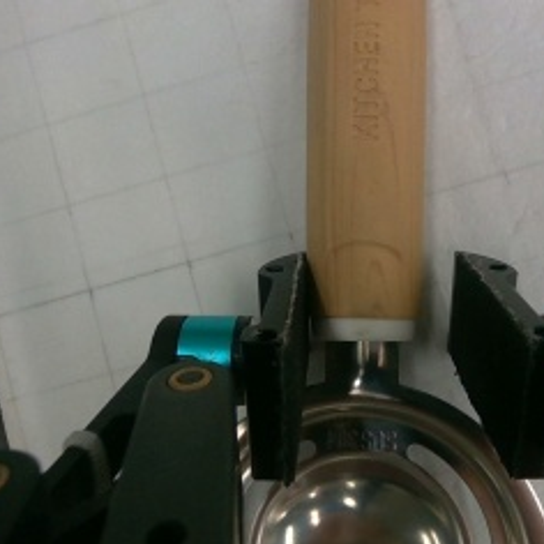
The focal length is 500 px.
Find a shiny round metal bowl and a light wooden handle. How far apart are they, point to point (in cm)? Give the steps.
Shiny round metal bowl: pixel (402, 487), depth ~ 8.7 cm
Light wooden handle: pixel (365, 178), depth ~ 8.7 cm
Difference across the image ~ 5.4 cm
Depth difference = 8.7 - 8.7 = 0.0 cm
Straight-line distance = sqrt(difference across the image**2 + depth difference**2) = sqrt(5.4**2 + 0.0**2) = 5.4 cm
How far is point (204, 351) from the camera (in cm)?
7.5
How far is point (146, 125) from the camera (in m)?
0.112
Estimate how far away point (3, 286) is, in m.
0.113
